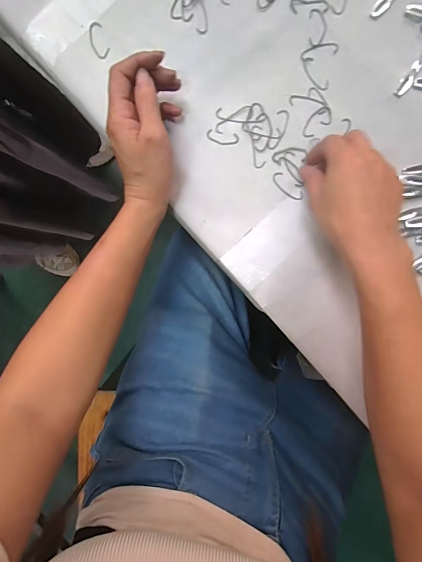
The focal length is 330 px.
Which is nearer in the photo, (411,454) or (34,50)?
(411,454)

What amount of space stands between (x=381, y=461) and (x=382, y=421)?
0.041 meters

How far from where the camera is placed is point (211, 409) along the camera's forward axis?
40.9 cm

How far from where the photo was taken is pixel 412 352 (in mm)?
245

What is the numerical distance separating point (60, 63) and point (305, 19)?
0.250m

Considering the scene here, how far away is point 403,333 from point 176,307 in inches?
10.98

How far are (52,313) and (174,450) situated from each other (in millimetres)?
211

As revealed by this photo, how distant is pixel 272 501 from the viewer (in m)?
0.333

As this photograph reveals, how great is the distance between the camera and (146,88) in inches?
11.06

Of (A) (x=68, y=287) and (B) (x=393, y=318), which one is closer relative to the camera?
(B) (x=393, y=318)

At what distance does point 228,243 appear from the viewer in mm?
346

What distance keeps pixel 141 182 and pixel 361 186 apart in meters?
0.183

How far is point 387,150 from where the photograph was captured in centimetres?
33.7

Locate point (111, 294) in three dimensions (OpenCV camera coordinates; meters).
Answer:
(-0.090, 0.012, 0.301)

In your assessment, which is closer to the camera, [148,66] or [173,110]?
[148,66]

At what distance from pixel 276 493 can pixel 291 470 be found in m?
0.075

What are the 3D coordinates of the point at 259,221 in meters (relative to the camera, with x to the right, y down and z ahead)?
(0.050, -0.061, 0.343)

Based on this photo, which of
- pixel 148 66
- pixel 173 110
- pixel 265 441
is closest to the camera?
pixel 148 66

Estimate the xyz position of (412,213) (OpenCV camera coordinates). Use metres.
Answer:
(0.204, -0.068, 0.338)

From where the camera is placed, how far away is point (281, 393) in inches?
18.94

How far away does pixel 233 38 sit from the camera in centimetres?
33.6

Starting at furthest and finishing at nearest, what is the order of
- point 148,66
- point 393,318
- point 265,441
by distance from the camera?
point 265,441, point 148,66, point 393,318

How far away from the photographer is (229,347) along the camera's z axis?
464 mm
